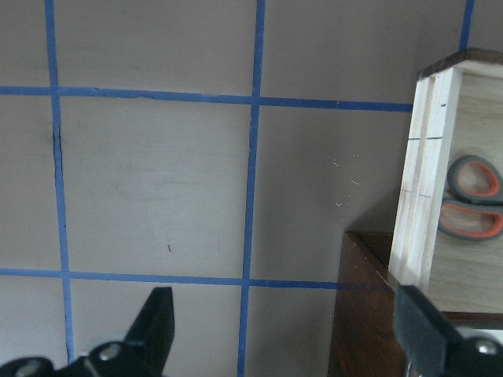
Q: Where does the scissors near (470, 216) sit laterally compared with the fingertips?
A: About 20.8 cm to the right.
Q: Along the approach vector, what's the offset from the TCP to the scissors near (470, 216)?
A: 21.0 cm ahead.
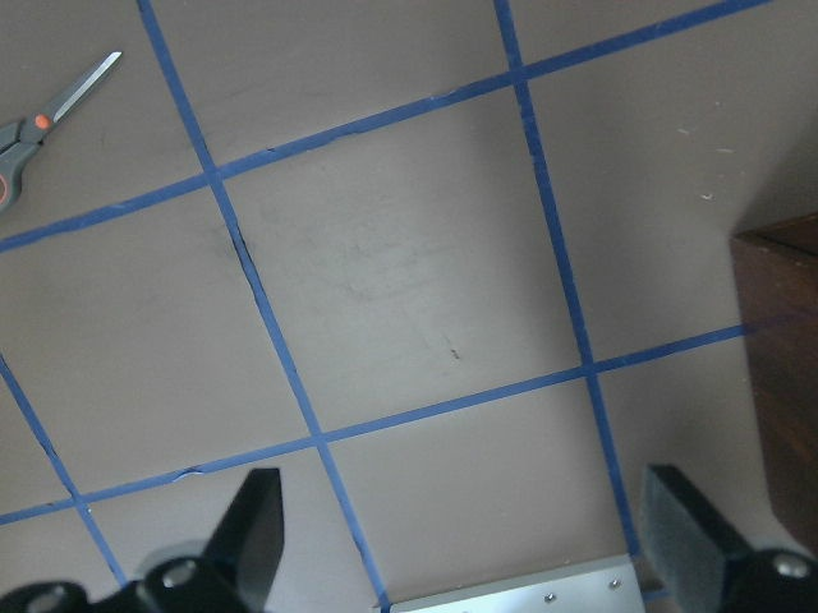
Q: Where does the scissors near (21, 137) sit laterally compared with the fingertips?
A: About 29.9 cm to the left.
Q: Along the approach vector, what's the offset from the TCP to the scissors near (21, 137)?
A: 28.7 cm ahead.
